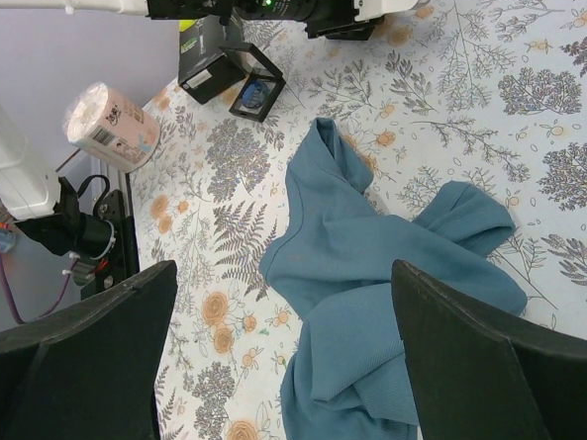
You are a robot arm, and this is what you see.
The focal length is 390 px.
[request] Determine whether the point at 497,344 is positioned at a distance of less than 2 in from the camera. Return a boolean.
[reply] false
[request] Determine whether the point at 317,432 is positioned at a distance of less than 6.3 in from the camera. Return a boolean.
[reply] false
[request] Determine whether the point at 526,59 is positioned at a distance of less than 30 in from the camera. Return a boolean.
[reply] true
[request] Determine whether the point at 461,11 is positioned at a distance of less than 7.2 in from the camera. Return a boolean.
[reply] false
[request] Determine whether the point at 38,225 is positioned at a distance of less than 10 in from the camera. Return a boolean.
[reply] false
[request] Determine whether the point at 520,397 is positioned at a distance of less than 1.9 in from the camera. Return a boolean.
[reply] false
